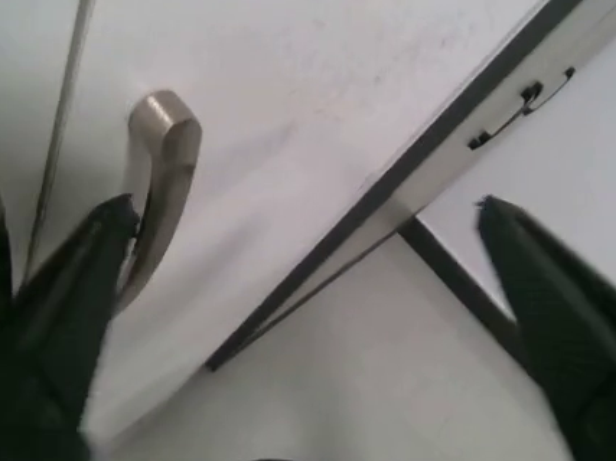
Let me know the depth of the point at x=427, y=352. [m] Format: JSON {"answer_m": 1.147}
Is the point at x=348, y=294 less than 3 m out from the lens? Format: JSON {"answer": true}
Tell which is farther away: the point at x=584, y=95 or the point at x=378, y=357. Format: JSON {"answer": "point at x=378, y=357"}
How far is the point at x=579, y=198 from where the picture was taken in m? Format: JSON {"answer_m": 0.986}
